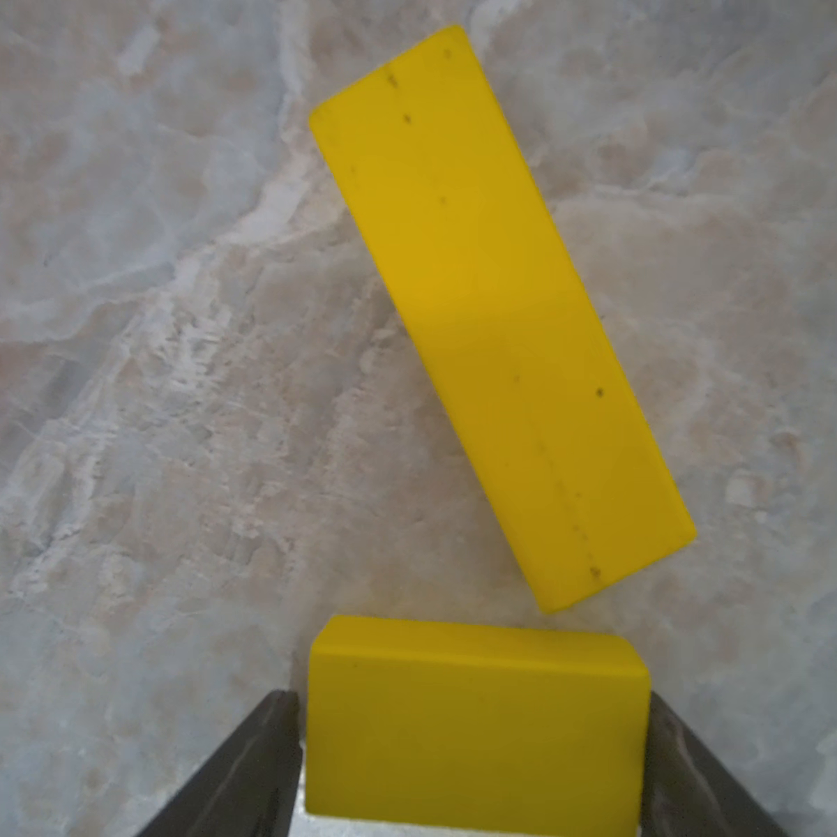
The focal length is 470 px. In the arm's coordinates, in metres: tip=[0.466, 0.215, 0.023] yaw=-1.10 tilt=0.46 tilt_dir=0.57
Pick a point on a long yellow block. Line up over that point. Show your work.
Long yellow block: pixel (496, 318)
Spot straight below the gripper: (460, 712)
Error right in the picture ~ 0.007 m
Error up in the picture ~ 0.072 m
Picture right, in the arm's axes = (cos(yaw), sin(yaw)) = (cos(-1.10), sin(-1.10)) = (0.454, -0.891)
Picture up, in the arm's axes = (-sin(yaw), cos(yaw)) = (0.891, 0.454)
Move = error right * picture right + error up * picture up = 0.007 * (0.454, -0.891) + 0.072 * (0.891, 0.454) = (0.067, 0.026) m
Goal = tip + move = (0.466, 0.215) + (0.067, 0.026) = (0.533, 0.241) m
Distance to move = sqrt(0.067**2 + 0.026**2) = 0.072 m
Lined up before moving (within 0.02 m)? 0.072 >= 0.02, so no
